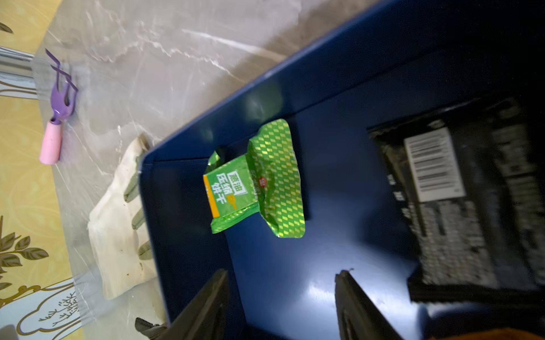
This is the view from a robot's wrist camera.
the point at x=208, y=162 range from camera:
160 millimetres
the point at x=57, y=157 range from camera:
411 millimetres
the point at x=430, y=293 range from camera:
84 millimetres
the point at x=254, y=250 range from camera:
155 millimetres
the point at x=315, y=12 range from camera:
115 millimetres
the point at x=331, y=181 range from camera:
116 millimetres
